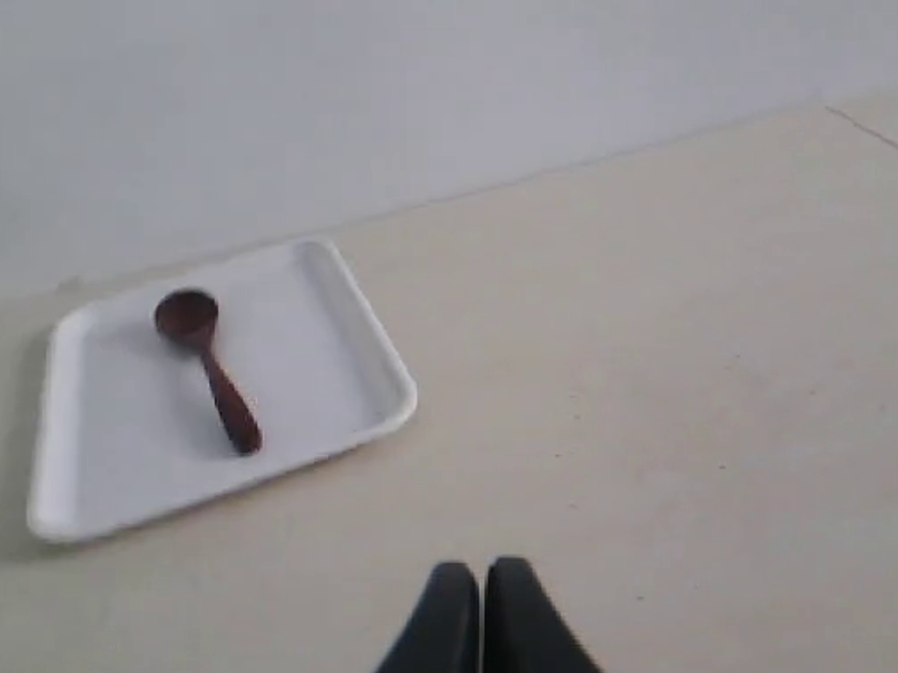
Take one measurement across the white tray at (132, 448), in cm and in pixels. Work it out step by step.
True size ≈ 19.6 cm
Edges: (37, 439), (379, 325)
Size in the image = sqrt((379 - 37)^2 + (439 - 325)^2) = 360 px
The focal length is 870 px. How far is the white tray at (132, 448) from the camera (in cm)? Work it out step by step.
Depth = focal length * true size / size in the image = 870 * 19.6 / 360 = 47.4 cm
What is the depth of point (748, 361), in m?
0.443
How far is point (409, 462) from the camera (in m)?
0.426
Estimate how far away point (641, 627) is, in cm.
32.6
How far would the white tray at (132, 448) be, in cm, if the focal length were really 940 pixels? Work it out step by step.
Depth = focal length * true size / size in the image = 940 * 19.6 / 360 = 51.2 cm
